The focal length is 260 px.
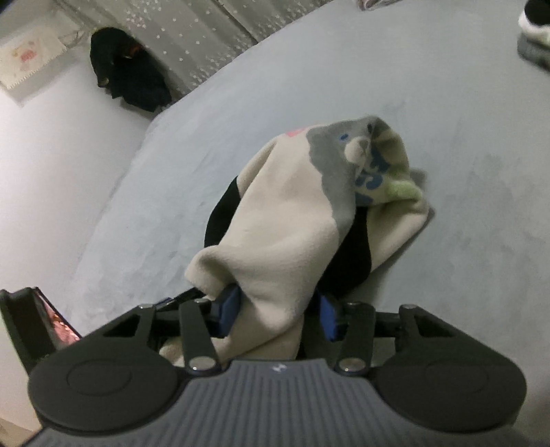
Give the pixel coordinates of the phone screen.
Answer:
[52, 323]

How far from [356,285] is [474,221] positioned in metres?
0.10

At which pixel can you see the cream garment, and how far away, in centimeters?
(275, 241), 12.6 centimeters

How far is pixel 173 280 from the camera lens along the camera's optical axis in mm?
323

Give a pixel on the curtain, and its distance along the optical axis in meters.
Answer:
[193, 41], 1.763 meters

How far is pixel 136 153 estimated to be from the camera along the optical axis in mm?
1309

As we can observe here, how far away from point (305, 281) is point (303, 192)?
0.157 feet

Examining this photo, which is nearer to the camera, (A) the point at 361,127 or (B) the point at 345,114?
(A) the point at 361,127

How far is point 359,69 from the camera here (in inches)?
13.14

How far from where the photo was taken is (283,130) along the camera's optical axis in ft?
1.18

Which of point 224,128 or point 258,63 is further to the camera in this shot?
point 258,63

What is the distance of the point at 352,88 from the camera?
31.3 centimetres

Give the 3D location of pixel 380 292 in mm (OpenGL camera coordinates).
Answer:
(68, -43, -155)

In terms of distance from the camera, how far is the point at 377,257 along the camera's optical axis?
0.490 ft

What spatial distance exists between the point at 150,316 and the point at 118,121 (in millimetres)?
2514

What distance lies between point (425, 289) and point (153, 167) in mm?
844

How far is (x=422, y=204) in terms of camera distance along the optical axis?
145 millimetres

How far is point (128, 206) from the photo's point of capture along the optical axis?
0.73 meters

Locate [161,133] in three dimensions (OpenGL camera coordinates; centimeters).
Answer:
(-55.5, 45.0, -107.2)

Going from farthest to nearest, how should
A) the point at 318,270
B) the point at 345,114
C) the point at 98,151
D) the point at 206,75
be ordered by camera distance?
the point at 206,75 → the point at 98,151 → the point at 345,114 → the point at 318,270
